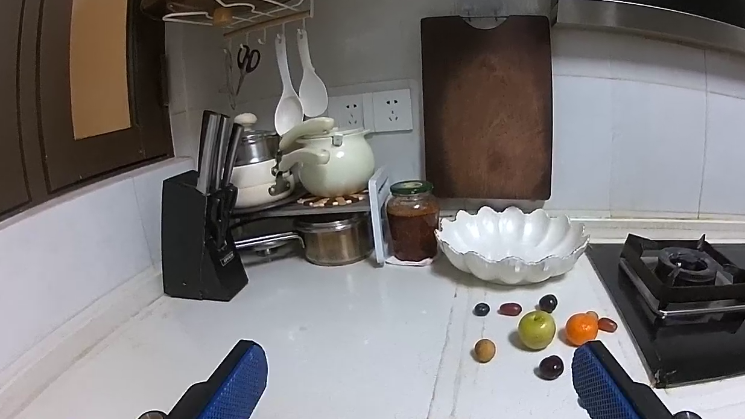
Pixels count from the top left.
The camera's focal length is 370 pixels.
Q: The green apple at 535,329 less wide than 2.2 centimeters? True or false?
A: False.
Q: How far from the knife block at 204,269 is the green apple at 535,329?
A: Straight-line distance, the green apple at 535,329 to the knife block at 204,269: 54.8 centimeters.
Q: Which is the more faraway one, the green apple at 535,329 or the knife block at 204,269?
A: Of the green apple at 535,329 and the knife block at 204,269, the more distant from the viewpoint is the knife block.
